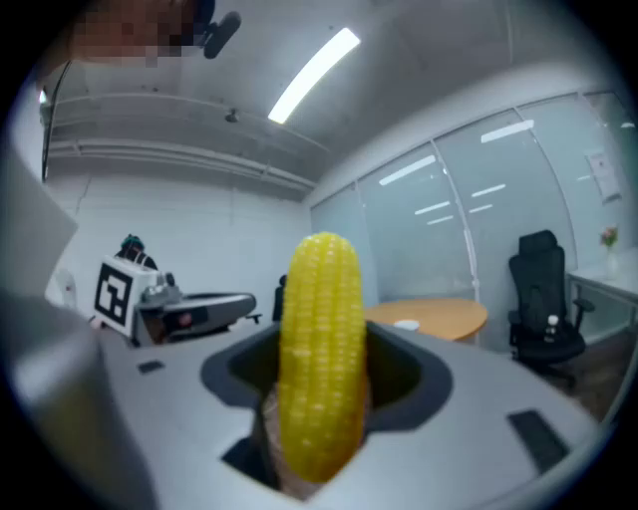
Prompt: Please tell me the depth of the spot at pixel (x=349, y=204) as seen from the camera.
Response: Roughly 6.9 feet.

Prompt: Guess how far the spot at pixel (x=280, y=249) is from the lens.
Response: Roughly 8.3 feet.

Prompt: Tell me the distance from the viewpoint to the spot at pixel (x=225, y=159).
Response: Roughly 5.5 feet.

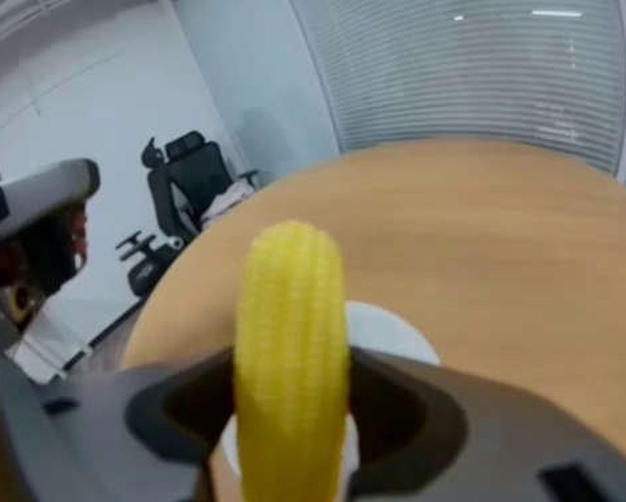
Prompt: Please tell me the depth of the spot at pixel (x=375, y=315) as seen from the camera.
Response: Roughly 0.5 feet.

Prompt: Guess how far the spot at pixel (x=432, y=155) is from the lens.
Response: Roughly 1.4 feet.

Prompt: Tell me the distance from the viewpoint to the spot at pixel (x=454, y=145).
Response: Roughly 1.6 feet.

